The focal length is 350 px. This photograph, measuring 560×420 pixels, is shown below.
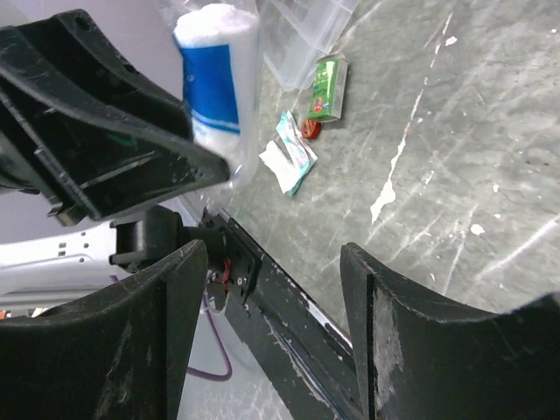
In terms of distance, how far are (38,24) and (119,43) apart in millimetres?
495

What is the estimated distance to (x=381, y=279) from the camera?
9.8 centimetres

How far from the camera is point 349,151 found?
1.087ft

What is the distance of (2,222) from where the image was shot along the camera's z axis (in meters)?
0.595

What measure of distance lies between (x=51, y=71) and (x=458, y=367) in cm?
19.5

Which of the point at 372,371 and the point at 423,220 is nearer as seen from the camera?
the point at 372,371

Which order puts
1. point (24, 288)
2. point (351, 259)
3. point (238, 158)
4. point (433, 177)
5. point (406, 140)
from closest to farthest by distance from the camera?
point (351, 259) < point (238, 158) < point (433, 177) < point (406, 140) < point (24, 288)

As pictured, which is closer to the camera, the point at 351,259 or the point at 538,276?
the point at 351,259

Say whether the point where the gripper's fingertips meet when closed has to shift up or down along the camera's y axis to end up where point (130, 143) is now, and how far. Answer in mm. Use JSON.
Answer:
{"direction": "up", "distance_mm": 49}

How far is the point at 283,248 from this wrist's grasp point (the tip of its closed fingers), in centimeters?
25.9

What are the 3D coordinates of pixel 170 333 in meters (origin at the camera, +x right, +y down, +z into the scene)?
(-0.035, 0.038, 0.104)

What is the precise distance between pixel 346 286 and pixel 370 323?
3.9cm

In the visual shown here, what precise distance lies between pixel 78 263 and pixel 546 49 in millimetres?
480

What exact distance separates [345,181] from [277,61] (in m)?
0.220

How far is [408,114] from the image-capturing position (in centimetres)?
27.9

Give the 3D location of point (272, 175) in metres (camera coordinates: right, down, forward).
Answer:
(-0.018, -0.041, 0.441)

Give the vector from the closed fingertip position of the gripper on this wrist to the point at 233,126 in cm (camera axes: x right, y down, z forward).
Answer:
(-2.1, -5.3, 0.3)

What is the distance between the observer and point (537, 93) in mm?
205

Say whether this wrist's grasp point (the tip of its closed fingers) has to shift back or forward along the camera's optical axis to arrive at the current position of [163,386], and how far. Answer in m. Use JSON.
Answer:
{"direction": "back", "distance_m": 0.051}

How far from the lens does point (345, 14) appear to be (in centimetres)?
35.5

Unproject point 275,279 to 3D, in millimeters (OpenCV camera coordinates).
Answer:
(-13, 85, 409)

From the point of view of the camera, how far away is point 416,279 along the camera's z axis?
259 mm

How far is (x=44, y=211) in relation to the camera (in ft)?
2.037

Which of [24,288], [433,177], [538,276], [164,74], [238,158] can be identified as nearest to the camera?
[238,158]

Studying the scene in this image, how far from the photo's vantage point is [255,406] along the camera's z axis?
1.356 feet

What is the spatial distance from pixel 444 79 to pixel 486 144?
6.4 centimetres

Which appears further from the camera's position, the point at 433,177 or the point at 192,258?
the point at 433,177
